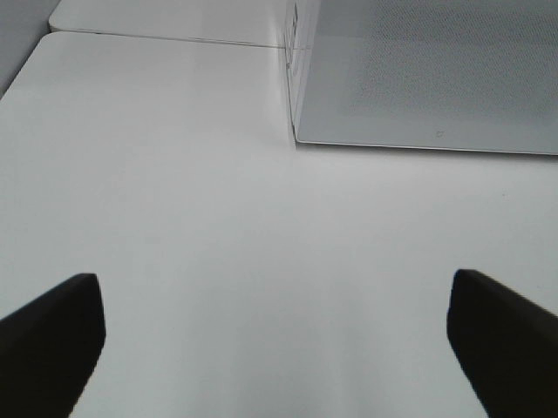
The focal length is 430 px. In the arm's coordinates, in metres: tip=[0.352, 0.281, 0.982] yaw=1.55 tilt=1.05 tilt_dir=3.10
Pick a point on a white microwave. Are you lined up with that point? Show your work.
White microwave: at (427, 70)
Going straight down, the gripper lands: below the image
Offset right in the image: about 0.169 m
Offset up in the image: about 0.334 m
Image right, in the arm's axes = (cos(yaw), sin(yaw)) = (cos(1.55), sin(1.55)) = (0.021, 1.000)
Image up, in the arm's axes = (-sin(yaw), cos(yaw)) = (-1.000, 0.021)
Move = offset right * image right + offset up * image up = 0.169 * (0.021, 1.000) + 0.334 * (-1.000, 0.021) = (-0.330, 0.176) m
Target = tip + move = (0.352, 0.281) + (-0.330, 0.176) = (0.022, 0.457) m
Distance to move = sqrt((-0.330)^2 + 0.176^2) = 0.374 m
Lined up (within 0.02 m)? 0.374 >= 0.02, so no
